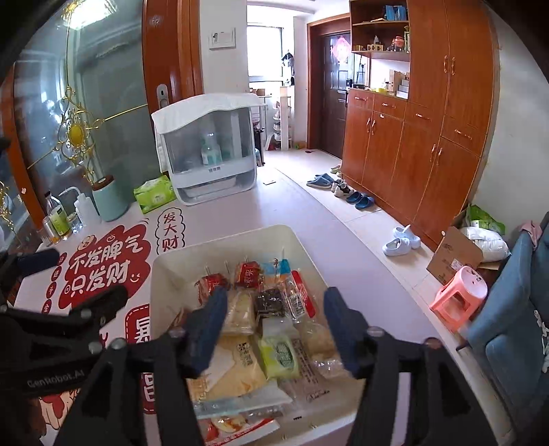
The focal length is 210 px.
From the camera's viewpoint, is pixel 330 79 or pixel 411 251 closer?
pixel 411 251

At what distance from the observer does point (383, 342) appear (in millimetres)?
65

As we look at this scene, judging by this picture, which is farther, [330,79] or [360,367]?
[330,79]

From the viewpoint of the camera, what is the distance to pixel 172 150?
443 millimetres

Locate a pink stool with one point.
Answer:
(460, 295)

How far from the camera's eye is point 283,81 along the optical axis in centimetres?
247.3

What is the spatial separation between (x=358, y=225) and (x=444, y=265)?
766mm

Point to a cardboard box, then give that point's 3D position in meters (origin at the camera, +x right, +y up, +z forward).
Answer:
[453, 254], at (1.122, -0.116, 0.964)

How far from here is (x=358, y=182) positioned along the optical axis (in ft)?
6.28

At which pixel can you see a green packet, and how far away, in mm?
(280,355), 208 mm

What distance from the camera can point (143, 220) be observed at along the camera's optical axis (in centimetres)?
52.3

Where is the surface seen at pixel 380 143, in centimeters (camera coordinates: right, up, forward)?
(88.9, 78.1, 149.9)

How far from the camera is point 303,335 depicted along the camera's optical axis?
235 millimetres

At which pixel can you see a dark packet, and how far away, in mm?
(269,302), 276 mm

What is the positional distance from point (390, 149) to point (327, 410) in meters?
1.78

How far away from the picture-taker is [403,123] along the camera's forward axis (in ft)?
3.94

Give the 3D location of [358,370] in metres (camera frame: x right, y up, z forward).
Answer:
(0.030, -0.049, 0.060)

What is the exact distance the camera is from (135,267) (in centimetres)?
38.9

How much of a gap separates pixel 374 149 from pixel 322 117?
4.958 feet

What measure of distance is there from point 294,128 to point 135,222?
3017 millimetres

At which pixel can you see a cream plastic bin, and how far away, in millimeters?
(223, 240), 329 millimeters

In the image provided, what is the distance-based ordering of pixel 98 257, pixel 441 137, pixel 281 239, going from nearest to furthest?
pixel 281 239
pixel 98 257
pixel 441 137
